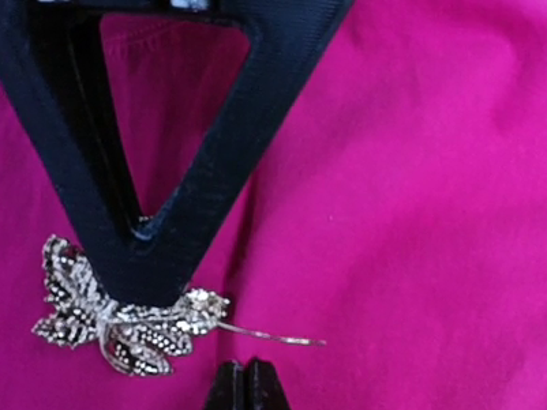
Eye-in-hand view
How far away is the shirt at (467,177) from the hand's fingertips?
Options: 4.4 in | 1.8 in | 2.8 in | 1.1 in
2.8 in
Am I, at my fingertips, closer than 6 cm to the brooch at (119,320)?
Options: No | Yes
Yes
